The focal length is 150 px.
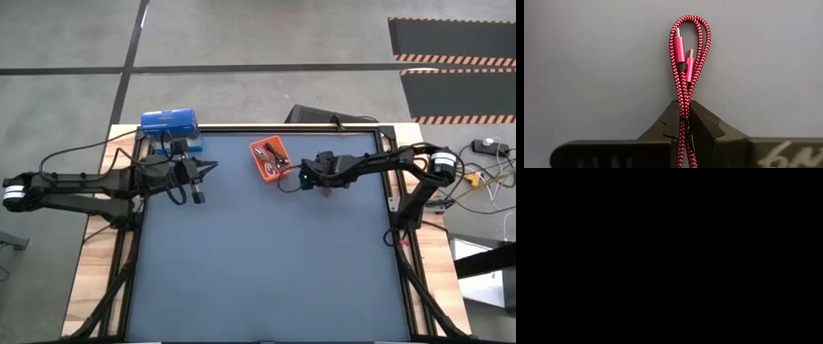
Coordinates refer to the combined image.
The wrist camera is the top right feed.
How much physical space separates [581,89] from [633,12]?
7.4 cm

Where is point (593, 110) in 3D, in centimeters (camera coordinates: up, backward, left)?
(-2.0, -11.4, 5.9)

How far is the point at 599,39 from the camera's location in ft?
0.394

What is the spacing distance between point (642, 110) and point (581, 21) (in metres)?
0.086

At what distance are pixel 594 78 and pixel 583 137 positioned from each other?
4.5 cm

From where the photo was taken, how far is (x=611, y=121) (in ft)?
0.372

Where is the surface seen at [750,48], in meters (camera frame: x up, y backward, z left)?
(0.030, -0.129, -0.066)

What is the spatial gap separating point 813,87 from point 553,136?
0.695 feet

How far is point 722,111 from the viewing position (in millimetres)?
121

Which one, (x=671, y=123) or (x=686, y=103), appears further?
(x=686, y=103)

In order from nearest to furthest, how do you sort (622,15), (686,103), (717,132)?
(717,132) < (686,103) < (622,15)

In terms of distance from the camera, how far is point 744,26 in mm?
131

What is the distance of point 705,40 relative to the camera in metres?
0.119

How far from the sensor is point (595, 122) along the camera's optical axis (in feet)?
0.369

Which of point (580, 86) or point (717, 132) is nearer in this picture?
point (717, 132)

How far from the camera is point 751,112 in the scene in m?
0.123

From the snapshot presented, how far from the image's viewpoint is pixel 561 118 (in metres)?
0.111
